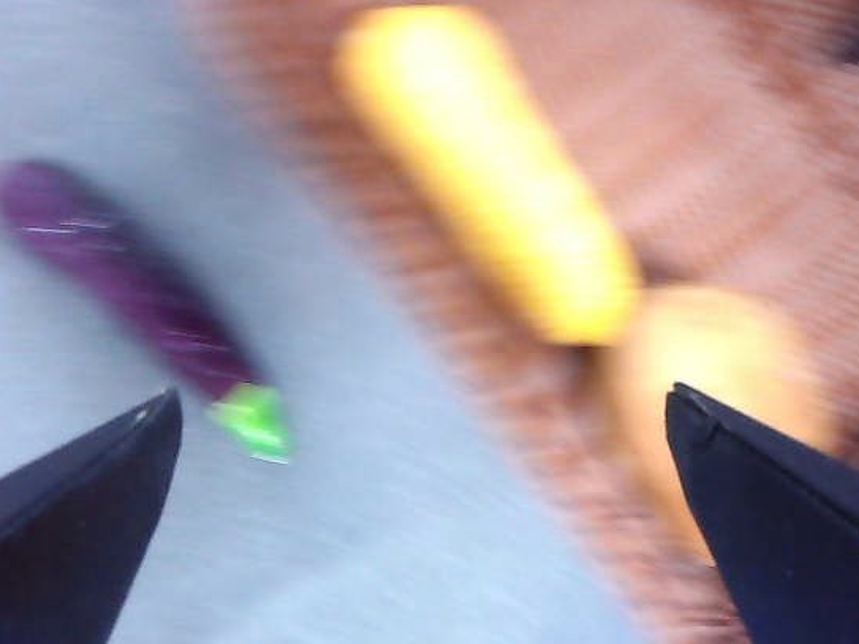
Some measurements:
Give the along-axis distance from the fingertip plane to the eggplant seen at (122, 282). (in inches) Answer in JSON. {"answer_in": 6.6}
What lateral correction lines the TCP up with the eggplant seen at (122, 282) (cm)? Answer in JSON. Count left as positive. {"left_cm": 12.9}
